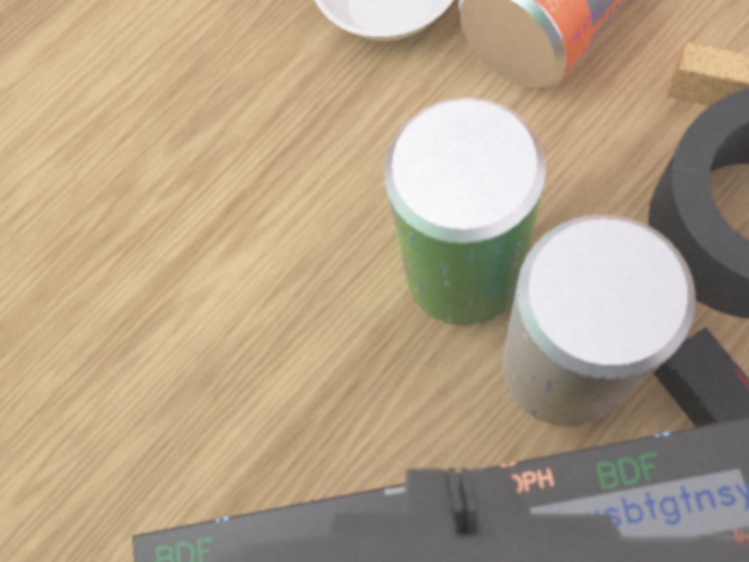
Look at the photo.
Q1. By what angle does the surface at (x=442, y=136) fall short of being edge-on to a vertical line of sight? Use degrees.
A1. 90

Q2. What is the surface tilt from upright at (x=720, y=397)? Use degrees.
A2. 90

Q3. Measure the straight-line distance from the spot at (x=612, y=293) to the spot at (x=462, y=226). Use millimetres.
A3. 63

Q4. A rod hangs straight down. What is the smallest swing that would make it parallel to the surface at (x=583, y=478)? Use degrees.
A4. 90

